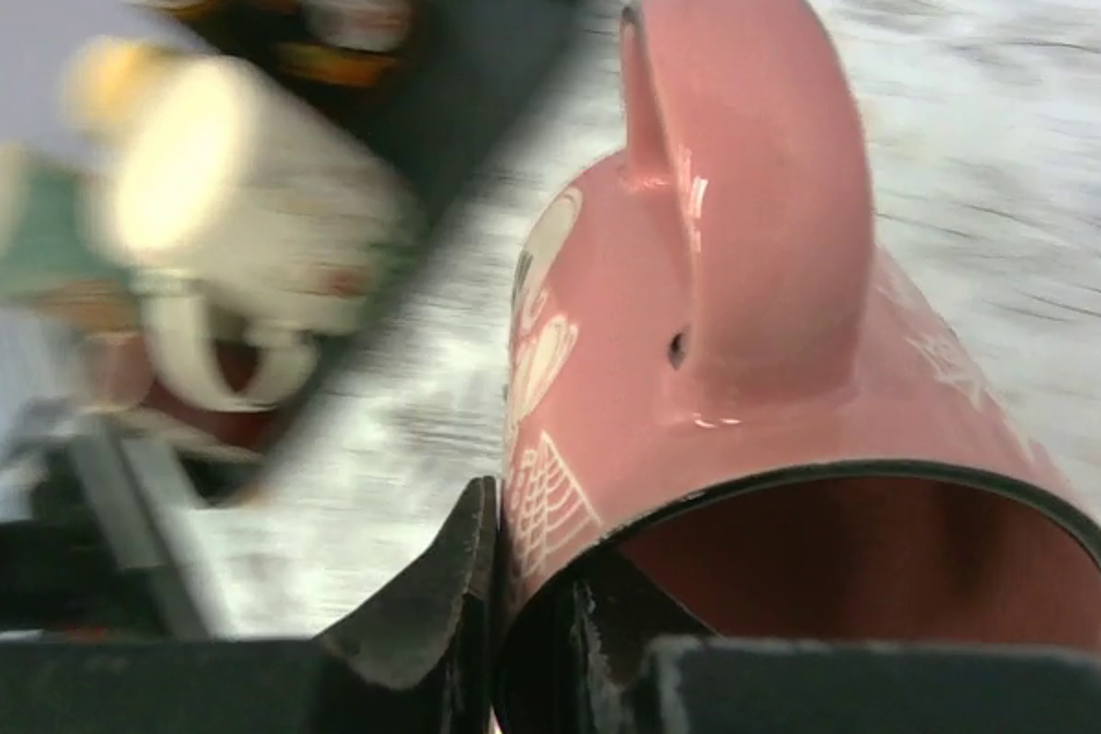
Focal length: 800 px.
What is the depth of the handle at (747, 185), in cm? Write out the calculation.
Physical span ≈ 2.0 cm
Edge pixels: (675, 198), (868, 165)
Apparent span = √((868 - 675)² + (198 - 165)²) = 196 px
Depth = focal length · physical span / apparent span = 800 · 2.0 / 196 = 8.2 cm
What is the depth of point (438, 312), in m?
0.395
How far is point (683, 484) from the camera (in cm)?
9.0
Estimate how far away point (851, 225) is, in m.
0.081
